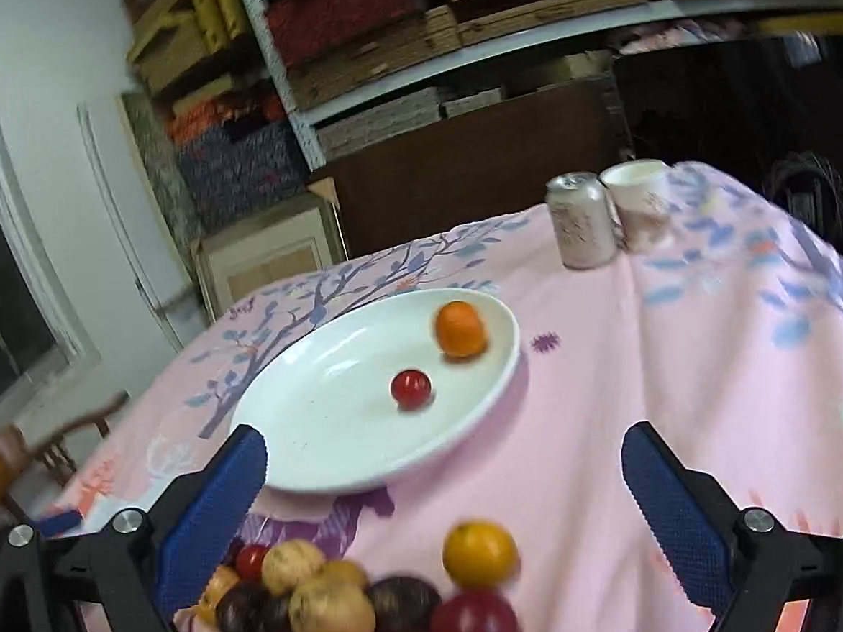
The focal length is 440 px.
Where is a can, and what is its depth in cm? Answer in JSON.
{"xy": [577, 196], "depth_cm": 42.1}
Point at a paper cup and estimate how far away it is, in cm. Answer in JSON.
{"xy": [636, 187], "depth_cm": 40.1}
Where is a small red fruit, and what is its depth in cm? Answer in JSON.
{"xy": [413, 385], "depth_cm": 32.7}
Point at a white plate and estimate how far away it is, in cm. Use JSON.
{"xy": [333, 427], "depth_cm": 34.8}
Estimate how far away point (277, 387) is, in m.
0.406
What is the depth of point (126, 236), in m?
1.244
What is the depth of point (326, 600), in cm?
15.5
